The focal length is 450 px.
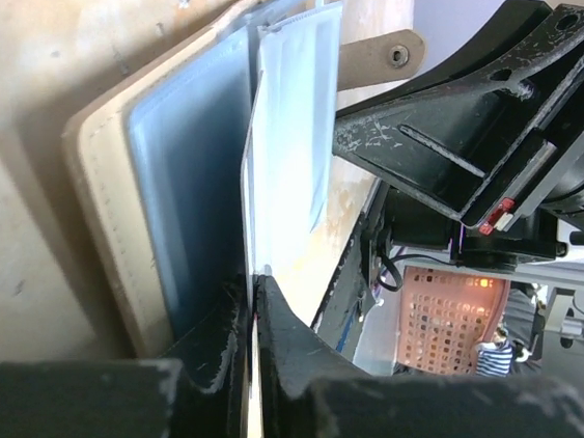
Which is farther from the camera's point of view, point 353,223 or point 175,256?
point 353,223

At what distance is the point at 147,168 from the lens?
8.6 centimetres

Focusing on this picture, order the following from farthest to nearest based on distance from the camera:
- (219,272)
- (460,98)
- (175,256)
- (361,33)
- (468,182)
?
(361,33), (468,182), (460,98), (219,272), (175,256)

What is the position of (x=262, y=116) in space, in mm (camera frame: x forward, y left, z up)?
(132, 9, 30)

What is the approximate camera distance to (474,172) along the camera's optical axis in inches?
8.52

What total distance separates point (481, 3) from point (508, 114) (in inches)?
19.90

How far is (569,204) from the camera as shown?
25.2 cm

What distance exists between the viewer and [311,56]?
0.156m

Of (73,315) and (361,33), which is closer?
(73,315)

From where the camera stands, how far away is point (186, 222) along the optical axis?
10.6cm

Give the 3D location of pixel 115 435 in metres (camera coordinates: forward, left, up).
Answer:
(0.029, 0.012, -0.015)

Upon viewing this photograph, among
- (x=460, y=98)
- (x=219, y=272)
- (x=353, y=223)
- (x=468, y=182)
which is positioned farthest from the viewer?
(x=353, y=223)

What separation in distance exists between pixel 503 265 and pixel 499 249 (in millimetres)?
21

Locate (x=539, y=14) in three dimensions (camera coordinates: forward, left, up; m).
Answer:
(0.213, -0.112, 0.093)

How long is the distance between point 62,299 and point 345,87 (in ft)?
0.581

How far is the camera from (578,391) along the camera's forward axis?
950mm

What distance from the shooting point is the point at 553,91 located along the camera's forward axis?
202 millimetres

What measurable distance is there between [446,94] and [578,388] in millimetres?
993

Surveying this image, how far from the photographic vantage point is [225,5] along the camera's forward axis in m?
0.130

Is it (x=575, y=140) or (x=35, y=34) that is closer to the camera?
(x=35, y=34)

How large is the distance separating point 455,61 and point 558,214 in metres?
0.117

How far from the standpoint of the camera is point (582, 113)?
0.208m

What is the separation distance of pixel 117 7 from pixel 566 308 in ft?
3.470
